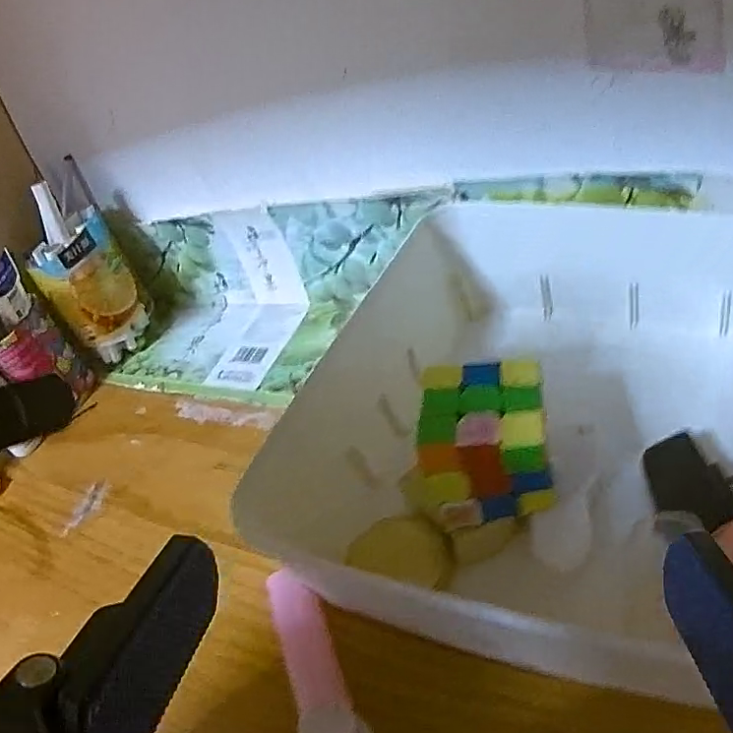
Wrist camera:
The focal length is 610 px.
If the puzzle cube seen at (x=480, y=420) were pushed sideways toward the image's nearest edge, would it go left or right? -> Right.
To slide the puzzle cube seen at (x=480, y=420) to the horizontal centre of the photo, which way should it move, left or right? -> Left.
